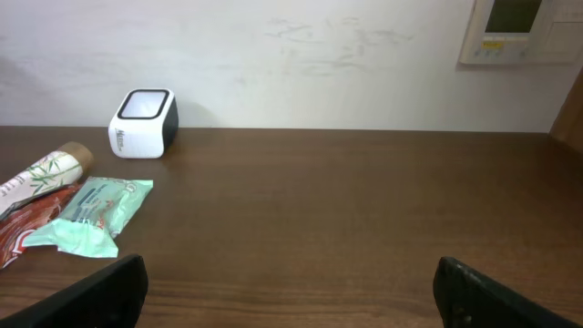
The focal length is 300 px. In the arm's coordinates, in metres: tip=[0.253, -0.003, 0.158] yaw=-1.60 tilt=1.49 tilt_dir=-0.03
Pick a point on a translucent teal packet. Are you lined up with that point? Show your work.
Translucent teal packet: pixel (96, 215)
Where the gripper would land if lowered straight down: below the image
Offset right in the image ≈ -0.208 m
Offset up in the image ≈ 0.179 m
Image right, in the arm's axes = (cos(yaw), sin(yaw)) = (cos(-1.60), sin(-1.60)) = (-0.029, -1.000)
Image up, in the arm's axes = (-sin(yaw), cos(yaw)) = (1.000, -0.029)
Move = offset right × image right + offset up × image up = -0.208 × (-0.029, -1.000) + 0.179 × (1.000, -0.029) = (0.185, 0.203) m
New position = tip + move = (0.253, -0.003) + (0.185, 0.203) = (0.438, 0.200) m
Length of the move = √(0.185² + 0.203²) = 0.275 m
Lined up (within 0.02 m)? 0.275 ≥ 0.02, so no
